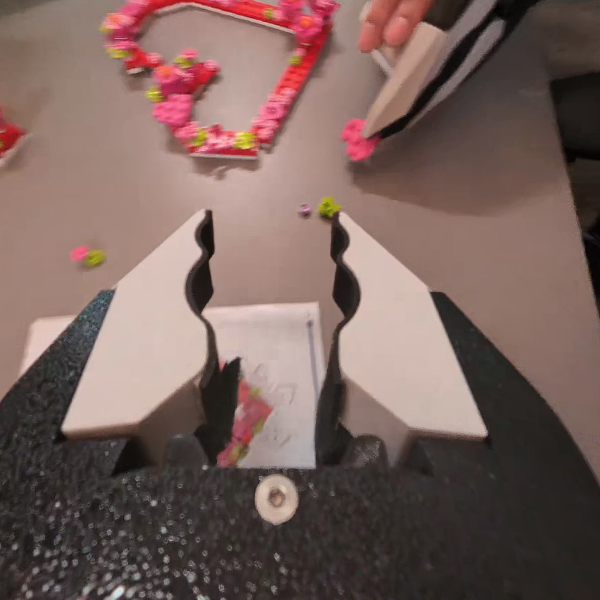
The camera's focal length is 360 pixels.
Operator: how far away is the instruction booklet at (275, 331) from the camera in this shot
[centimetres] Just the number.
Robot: 21.0
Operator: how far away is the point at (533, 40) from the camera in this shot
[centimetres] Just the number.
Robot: 27.0
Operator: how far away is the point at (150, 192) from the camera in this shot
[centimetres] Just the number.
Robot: 22.9
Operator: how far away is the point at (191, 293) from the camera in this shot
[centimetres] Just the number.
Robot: 9.1
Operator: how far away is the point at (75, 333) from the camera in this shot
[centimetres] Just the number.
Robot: 7.8
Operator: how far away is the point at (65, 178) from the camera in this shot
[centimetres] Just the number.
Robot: 22.9
